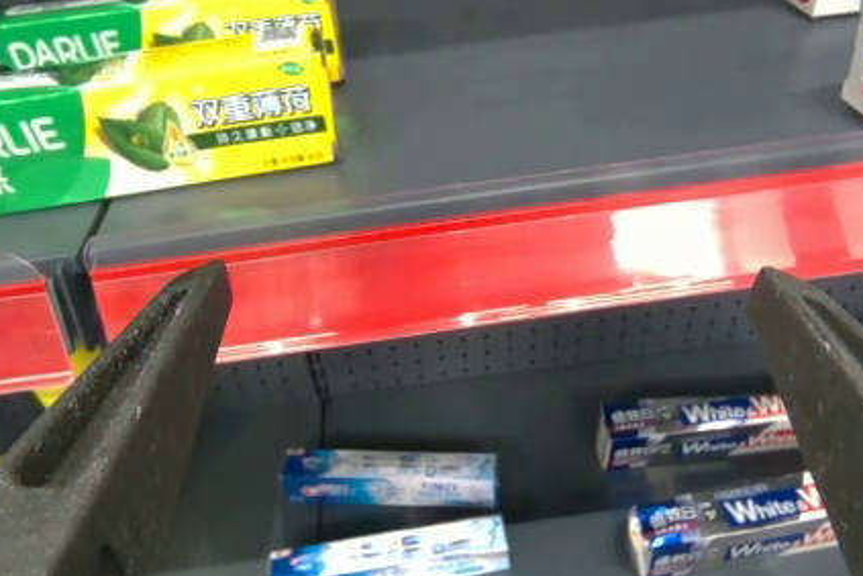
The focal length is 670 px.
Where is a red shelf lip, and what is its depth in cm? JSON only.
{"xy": [380, 284], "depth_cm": 24.8}
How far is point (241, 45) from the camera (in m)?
0.254
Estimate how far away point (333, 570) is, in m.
0.533
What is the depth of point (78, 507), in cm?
7.6
